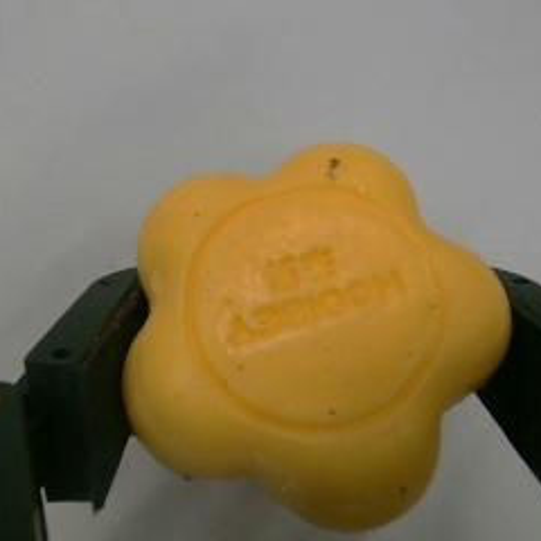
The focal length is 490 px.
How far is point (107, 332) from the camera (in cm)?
7.4
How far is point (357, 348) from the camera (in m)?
0.066
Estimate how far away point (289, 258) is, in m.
0.069
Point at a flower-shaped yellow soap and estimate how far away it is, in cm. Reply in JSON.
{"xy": [325, 330], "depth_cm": 6.6}
